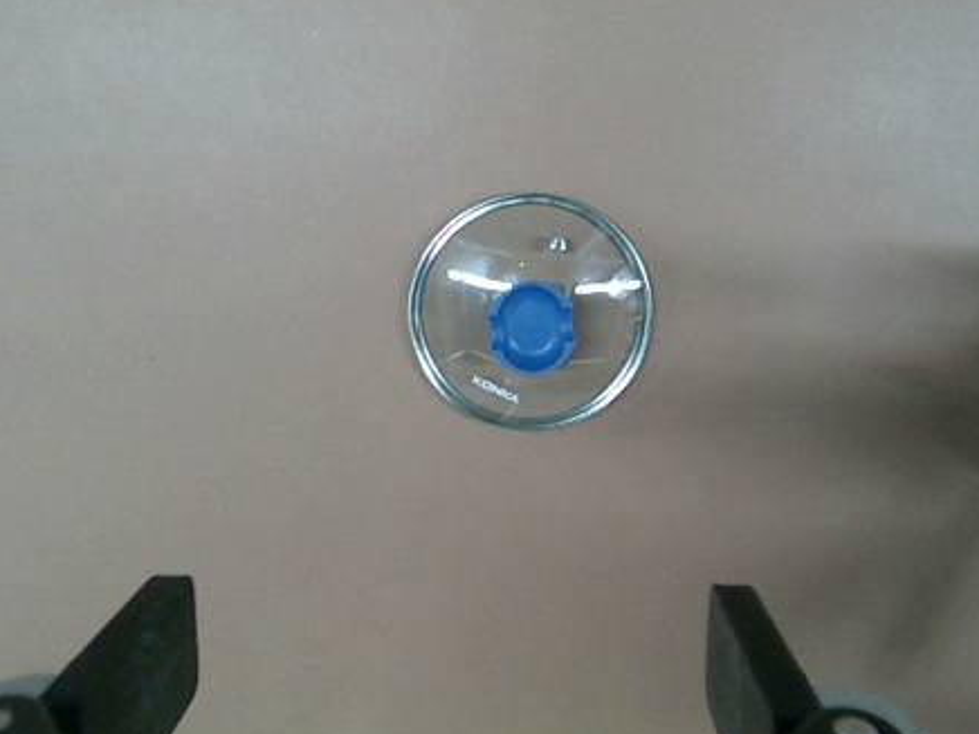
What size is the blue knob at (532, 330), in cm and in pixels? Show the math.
Physical size ~ 6.0 cm
Edge pixels: (528, 281), (537, 373)
Size in the image = sqrt((537 - 528)**2 + (373 - 281)**2) = 92 px
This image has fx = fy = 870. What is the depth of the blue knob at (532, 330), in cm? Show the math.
Depth = focal length * physical size / size in the image = 870 * 6.0 / 92 = 56.7 cm
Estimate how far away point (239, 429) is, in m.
0.638
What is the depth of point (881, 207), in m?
0.614
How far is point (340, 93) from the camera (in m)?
0.598
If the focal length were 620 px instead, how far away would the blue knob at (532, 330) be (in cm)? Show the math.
Depth = focal length * physical size / size in the image = 620 * 6.0 / 92 = 40.4 cm
